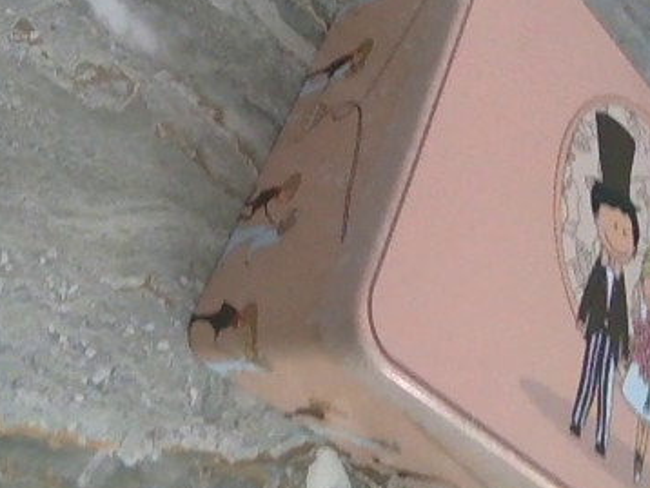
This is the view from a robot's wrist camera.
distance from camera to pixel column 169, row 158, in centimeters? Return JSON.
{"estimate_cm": 24.2}
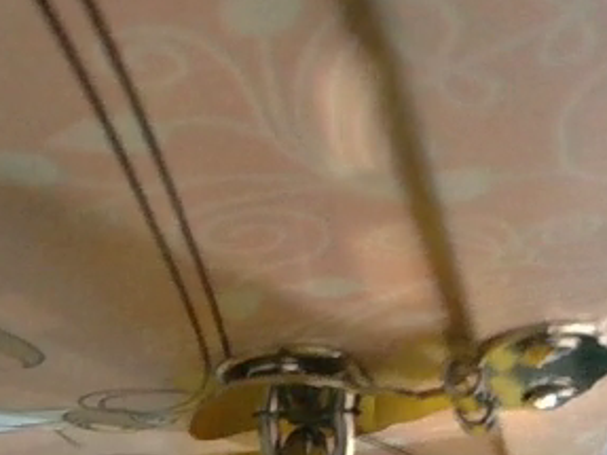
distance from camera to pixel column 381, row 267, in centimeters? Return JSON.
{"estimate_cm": 6.0}
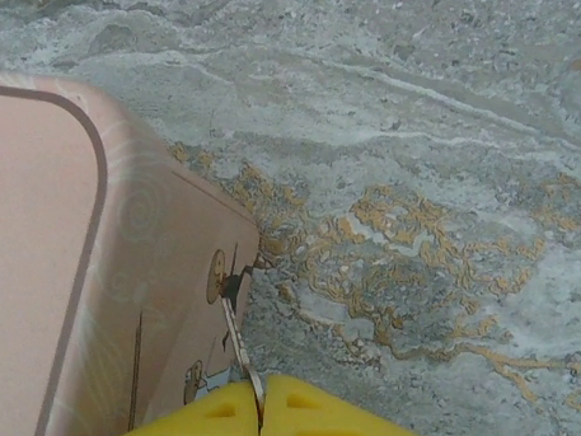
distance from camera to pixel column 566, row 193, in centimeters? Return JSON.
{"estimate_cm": 13.6}
